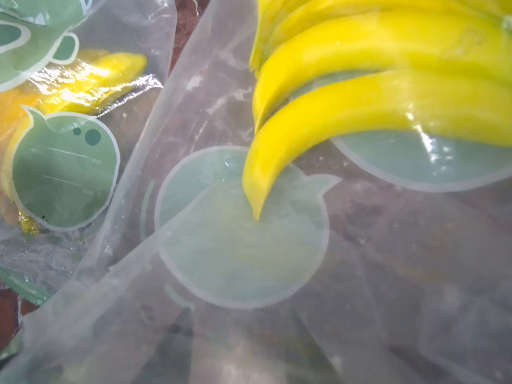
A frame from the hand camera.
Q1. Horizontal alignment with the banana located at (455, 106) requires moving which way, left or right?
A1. Right, no doubt.

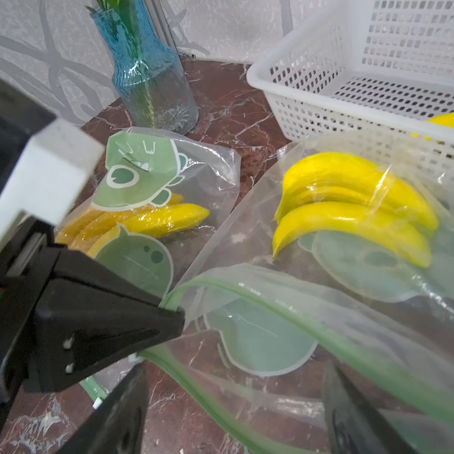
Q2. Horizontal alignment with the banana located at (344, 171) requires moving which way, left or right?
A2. Right, no doubt.

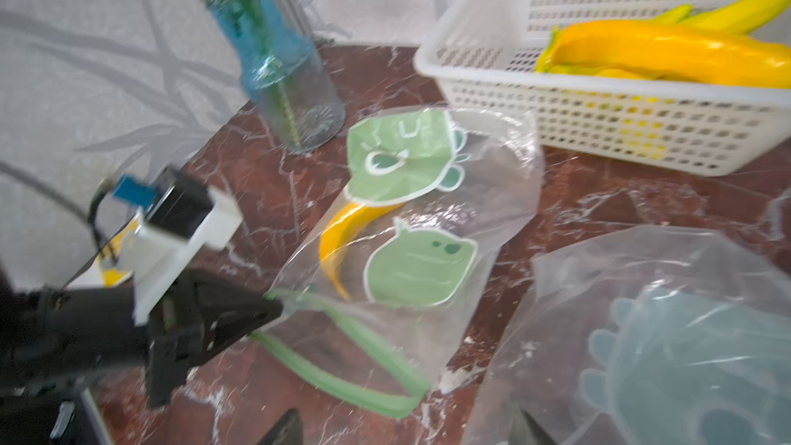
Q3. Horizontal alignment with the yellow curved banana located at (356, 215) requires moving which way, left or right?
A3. Left, no doubt.

